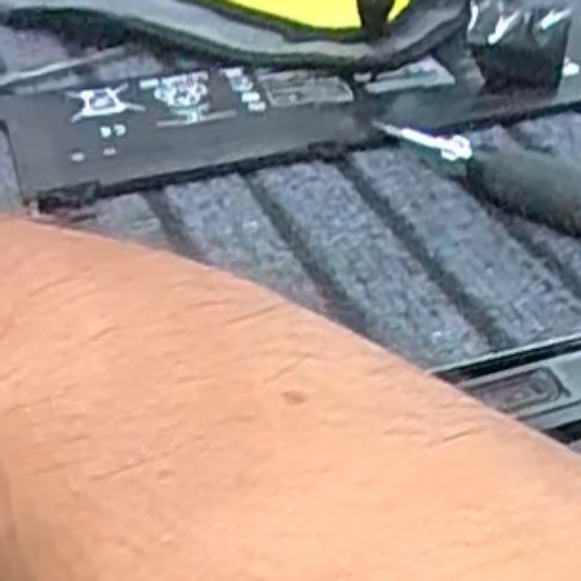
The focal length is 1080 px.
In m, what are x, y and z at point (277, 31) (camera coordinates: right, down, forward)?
(-0.005, -0.117, 0.506)

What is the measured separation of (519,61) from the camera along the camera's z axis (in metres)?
0.44

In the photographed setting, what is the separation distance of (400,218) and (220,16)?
18.7 centimetres

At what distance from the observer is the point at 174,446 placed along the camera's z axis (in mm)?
100

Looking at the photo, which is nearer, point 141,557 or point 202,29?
point 141,557

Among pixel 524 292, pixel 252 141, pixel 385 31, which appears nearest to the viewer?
pixel 524 292

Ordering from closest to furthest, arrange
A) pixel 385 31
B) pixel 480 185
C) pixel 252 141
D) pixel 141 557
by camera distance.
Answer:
pixel 141 557 < pixel 480 185 < pixel 252 141 < pixel 385 31

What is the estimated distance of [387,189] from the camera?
395mm

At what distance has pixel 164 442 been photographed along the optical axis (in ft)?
0.33

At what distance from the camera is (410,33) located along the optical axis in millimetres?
488

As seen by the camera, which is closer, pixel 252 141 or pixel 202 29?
pixel 252 141

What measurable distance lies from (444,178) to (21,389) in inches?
11.70

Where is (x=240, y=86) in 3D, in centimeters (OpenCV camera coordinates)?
(-2.0, -8.3, 45.3)

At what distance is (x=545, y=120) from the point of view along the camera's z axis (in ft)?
1.42

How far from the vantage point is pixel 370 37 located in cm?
47.2

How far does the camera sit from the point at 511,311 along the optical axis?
1.078 feet

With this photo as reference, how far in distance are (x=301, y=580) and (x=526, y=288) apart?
25.7cm

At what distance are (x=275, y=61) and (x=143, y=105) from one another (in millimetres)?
63

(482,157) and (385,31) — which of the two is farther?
(385,31)

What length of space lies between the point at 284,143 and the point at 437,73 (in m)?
0.09

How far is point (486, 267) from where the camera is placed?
0.35 metres

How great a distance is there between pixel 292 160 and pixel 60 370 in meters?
0.31

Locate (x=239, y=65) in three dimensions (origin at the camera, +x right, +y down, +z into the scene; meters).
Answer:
(-0.021, -0.095, 0.473)
